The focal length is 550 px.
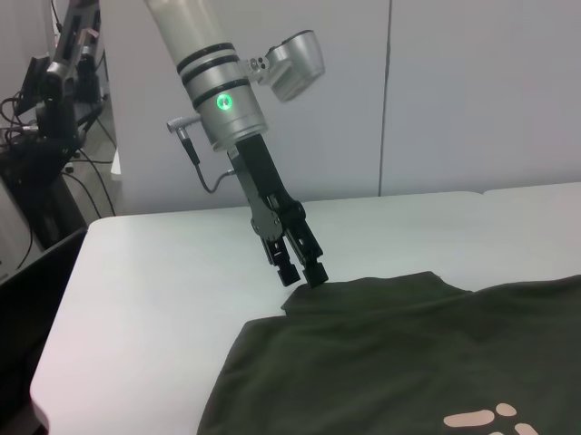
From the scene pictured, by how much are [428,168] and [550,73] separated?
0.775 feet

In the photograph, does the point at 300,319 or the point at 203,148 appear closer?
the point at 300,319

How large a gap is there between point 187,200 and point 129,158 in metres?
0.104

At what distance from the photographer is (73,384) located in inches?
17.53

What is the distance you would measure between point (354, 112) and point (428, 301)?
1.207 feet

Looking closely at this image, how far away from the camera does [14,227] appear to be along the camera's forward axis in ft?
5.685

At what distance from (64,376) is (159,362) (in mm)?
75

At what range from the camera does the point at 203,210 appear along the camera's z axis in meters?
0.814

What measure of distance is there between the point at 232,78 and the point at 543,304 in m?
0.371

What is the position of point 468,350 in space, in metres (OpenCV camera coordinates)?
(0.149, 0.113, 0.476)

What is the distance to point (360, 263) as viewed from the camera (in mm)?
640

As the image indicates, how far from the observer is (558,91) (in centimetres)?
88.5

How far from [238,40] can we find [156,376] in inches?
19.03

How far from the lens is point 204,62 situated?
0.434 metres

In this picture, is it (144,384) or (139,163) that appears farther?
(139,163)

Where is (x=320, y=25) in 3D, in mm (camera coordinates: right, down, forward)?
(35, -270, 770)

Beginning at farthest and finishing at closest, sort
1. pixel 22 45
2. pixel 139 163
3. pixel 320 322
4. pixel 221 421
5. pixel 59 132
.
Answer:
pixel 22 45, pixel 59 132, pixel 139 163, pixel 320 322, pixel 221 421

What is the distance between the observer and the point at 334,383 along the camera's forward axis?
1.430ft

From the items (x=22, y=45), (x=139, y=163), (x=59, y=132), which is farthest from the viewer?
(x=22, y=45)

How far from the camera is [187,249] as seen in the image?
68.3 cm

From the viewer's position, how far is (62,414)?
41.3 cm

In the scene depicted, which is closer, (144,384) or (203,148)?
(144,384)

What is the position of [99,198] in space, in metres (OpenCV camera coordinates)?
(-0.812, -0.089, 2.290)
